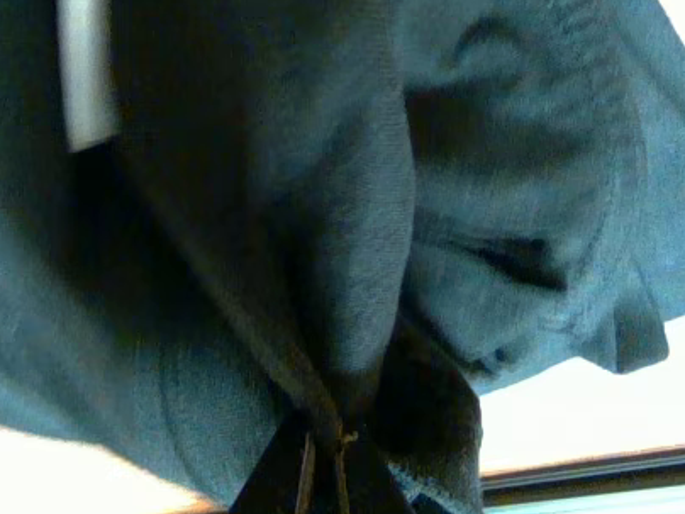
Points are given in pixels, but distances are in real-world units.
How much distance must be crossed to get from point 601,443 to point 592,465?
0.073 feet

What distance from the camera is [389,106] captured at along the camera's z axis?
0.325 feet

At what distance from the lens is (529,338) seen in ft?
0.465

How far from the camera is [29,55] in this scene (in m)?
0.115

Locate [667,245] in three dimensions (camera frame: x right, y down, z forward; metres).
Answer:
(0.081, -0.003, 0.140)

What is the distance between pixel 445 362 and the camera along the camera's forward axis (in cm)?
13.5

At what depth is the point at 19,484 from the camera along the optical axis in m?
0.355

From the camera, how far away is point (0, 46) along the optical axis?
11.0 centimetres

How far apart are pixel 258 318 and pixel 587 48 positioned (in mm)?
82

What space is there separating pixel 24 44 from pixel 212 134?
0.158 feet

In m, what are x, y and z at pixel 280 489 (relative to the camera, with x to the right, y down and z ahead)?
(-0.007, 0.028, 0.066)

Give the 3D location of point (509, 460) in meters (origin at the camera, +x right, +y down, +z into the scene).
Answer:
(0.086, 0.105, 0.289)

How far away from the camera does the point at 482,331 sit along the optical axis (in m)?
0.134

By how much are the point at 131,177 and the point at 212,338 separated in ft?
0.133

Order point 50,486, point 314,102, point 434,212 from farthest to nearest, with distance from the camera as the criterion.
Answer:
point 50,486 > point 434,212 > point 314,102

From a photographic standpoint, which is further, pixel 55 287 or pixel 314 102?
pixel 55 287

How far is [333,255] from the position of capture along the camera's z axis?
10.0cm

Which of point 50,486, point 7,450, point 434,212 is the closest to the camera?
point 434,212

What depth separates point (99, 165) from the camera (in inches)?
4.95

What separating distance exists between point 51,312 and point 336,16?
0.089m

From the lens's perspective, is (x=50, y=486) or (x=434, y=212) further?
(x=50, y=486)

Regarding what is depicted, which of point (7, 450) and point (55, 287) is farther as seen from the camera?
point (7, 450)

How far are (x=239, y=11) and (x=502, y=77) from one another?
5.2 cm
